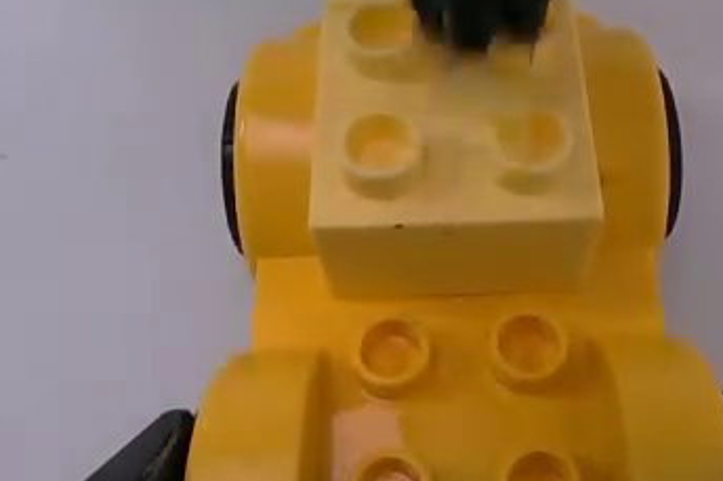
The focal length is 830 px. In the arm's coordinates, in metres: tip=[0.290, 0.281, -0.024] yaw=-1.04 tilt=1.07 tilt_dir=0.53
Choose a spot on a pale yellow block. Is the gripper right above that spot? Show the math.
Pale yellow block: pixel (455, 164)
Spot straight below the gripper: (471, 456)
Gap right in the image: about -0.002 m
Gap up in the image: about 0.023 m
Image right, in the arm's axes = (cos(yaw), sin(yaw)) = (cos(-1.04), sin(-1.04)) = (0.506, -0.862)
Image up, in the arm's axes = (-sin(yaw), cos(yaw)) = (0.862, 0.506)
Move = gap right * image right + gap up * image up = -0.002 * (0.506, -0.862) + 0.023 * (0.862, 0.506) = (0.019, 0.013) m
Target = tip + move = (0.290, 0.281) + (0.019, 0.013) = (0.309, 0.294) m
Distance to move = sqrt(0.019^2 + 0.013^2) = 0.023 m
Lined up (within 0.02 m)? 0.023 >= 0.02, so no
